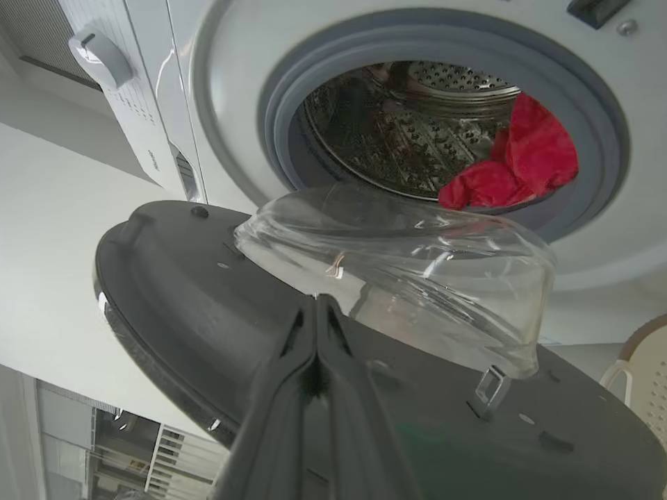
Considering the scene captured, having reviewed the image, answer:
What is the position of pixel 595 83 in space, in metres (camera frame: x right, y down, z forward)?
(0.150, -0.095, 0.201)

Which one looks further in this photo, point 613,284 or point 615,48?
point 613,284

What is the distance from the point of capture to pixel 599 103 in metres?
0.209

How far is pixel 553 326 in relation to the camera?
49.3 cm

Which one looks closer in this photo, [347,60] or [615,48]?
[615,48]

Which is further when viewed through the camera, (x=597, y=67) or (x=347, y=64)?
(x=347, y=64)

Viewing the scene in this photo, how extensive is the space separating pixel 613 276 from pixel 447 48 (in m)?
0.297

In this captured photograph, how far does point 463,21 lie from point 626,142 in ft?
0.434

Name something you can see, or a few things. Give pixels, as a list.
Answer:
- grey rubber gasket [279, 125]
- steel perforated drum [390, 139]

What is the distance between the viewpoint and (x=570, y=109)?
217 millimetres

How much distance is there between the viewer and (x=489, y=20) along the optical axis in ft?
0.621

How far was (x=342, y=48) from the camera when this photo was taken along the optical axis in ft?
0.763

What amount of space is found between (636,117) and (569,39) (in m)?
0.069

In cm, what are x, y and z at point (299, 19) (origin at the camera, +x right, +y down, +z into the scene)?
(-2.2, -15.2, 22.0)

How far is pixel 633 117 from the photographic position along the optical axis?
210mm

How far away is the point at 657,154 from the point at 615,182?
33mm

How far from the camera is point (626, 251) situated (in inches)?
12.66

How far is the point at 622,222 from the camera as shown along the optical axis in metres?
0.290
